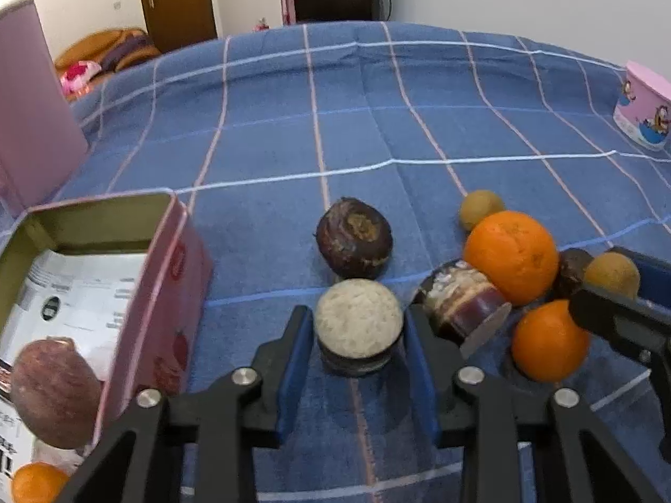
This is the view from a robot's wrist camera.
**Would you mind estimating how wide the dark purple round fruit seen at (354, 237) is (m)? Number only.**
0.039

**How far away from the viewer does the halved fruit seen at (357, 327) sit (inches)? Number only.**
4.3

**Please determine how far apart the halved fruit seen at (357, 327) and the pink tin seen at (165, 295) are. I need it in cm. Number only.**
7.8

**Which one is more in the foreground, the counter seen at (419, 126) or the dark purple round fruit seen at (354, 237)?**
dark purple round fruit

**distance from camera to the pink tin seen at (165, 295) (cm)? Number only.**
11.3

